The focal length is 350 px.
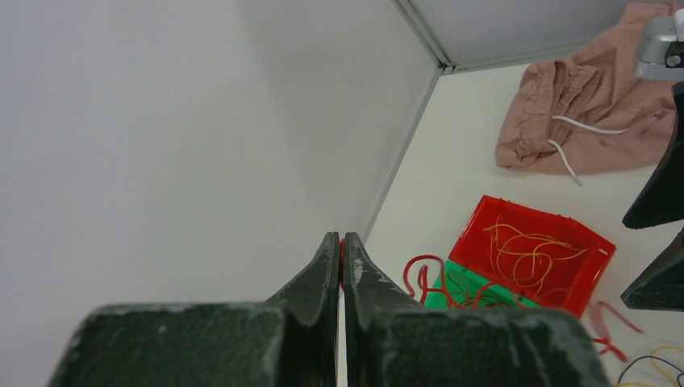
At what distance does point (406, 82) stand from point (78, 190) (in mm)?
698

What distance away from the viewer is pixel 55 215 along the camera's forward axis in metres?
0.454

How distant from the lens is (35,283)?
0.450 meters

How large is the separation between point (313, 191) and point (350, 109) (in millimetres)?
198

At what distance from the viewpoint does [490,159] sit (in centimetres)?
67.6

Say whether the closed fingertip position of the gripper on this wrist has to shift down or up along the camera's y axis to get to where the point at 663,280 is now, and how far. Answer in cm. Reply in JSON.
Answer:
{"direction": "down", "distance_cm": 3.6}

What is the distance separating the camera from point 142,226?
0.522m

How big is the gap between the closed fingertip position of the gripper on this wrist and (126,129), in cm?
48.1

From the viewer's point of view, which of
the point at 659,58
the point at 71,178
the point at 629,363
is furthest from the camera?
the point at 71,178

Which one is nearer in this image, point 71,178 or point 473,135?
point 71,178

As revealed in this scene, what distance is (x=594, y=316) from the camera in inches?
18.10

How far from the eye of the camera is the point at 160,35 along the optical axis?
1.671 feet

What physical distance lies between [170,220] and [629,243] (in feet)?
2.192

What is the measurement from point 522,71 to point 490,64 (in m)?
0.111

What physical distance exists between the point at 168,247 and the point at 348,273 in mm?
539

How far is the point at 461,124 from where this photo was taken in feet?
2.508

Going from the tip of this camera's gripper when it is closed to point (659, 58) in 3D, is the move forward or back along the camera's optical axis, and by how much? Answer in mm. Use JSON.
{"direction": "forward", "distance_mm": 33}

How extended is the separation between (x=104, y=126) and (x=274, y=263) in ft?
1.182

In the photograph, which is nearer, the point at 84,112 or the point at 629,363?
the point at 629,363

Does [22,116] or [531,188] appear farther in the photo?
[531,188]

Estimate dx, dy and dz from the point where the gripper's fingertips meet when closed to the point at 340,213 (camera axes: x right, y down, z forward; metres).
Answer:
(-0.013, 0.022, 0.620)

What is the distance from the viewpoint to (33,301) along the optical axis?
0.450 m

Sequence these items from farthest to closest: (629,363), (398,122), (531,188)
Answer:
(398,122)
(531,188)
(629,363)

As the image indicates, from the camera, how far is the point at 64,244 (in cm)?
46.4

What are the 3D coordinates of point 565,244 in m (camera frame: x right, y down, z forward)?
(0.316, 0.072, 0.501)

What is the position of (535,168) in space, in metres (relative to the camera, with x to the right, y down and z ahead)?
(0.321, -0.045, 0.591)

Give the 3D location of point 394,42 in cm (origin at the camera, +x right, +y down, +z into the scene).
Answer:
(10.9, -35.8, 81.5)
